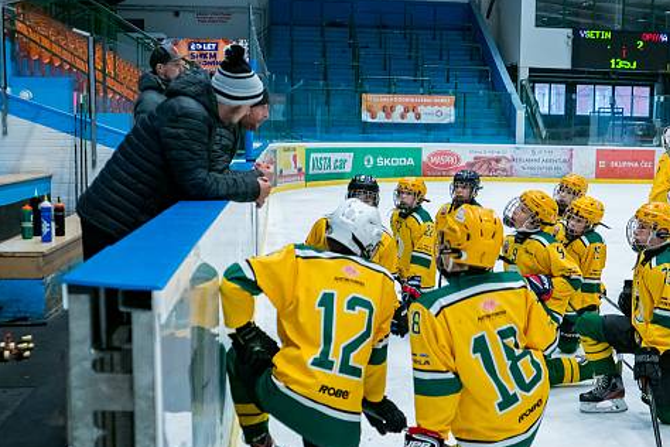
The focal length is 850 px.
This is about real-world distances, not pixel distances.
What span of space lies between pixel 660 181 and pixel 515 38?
1802 centimetres

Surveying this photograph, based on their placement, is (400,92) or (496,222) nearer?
(496,222)

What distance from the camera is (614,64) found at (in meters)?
24.2

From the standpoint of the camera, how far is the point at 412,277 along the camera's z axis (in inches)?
243

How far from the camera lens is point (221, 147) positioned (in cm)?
327

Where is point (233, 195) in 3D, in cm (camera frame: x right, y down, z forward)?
(-37, -10, 318)

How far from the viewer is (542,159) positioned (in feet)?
62.0

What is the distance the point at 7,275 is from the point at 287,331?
3.68 metres

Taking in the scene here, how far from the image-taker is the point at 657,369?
12.6 feet

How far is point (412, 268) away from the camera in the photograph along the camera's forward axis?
623cm

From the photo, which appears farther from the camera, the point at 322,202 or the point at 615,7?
the point at 615,7

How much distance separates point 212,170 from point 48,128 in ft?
20.3

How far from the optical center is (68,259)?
658 cm

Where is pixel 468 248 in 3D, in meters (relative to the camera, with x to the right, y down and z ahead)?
(0.44, 0.08, 2.79)

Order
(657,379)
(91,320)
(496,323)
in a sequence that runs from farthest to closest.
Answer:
1. (657,379)
2. (496,323)
3. (91,320)

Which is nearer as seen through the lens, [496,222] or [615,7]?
[496,222]

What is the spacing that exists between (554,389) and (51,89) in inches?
282

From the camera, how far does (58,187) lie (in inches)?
354

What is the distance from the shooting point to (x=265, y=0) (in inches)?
1049

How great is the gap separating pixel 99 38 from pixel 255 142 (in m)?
5.68

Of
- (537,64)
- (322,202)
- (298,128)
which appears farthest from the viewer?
(537,64)

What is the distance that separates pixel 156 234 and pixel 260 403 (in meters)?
1.01

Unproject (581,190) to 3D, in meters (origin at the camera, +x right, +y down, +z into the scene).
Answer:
(1.71, -0.23, 5.83)
